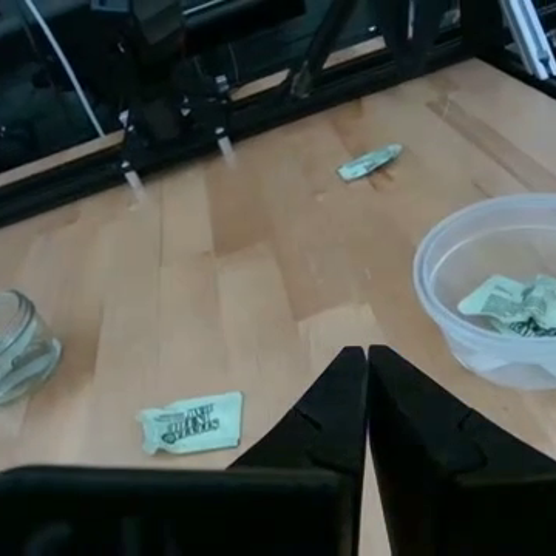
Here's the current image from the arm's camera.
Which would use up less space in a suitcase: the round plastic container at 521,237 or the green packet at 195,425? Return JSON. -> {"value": "the green packet"}
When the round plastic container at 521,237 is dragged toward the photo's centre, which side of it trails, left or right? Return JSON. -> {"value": "right"}
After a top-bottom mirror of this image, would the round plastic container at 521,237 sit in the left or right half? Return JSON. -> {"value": "right"}
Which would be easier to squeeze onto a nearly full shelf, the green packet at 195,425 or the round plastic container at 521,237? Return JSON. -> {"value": "the green packet"}
